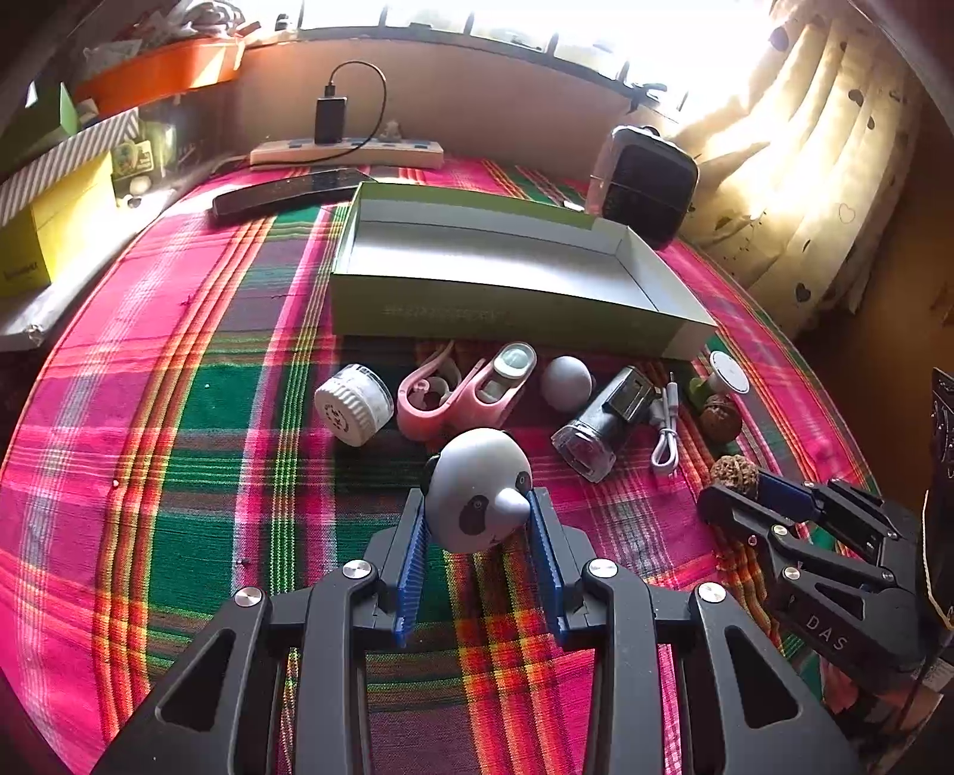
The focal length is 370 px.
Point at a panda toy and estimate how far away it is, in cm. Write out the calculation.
Location: (478, 483)
Edge pixels: (469, 430), (484, 549)
Apparent size = √((484 - 469)² + (549 - 430)²) = 120 px
Actual size ≈ 3.7 cm
Distance = focal length × actual size / apparent size = 370 × 3.7 / 120 = 11.4 cm
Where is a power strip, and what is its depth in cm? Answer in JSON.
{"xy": [422, 154], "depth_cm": 38.2}
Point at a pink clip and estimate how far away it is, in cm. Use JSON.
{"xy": [482, 399], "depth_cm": 14.4}
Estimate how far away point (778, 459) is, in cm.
19.4
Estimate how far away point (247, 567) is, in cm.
9.8
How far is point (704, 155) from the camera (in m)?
0.456
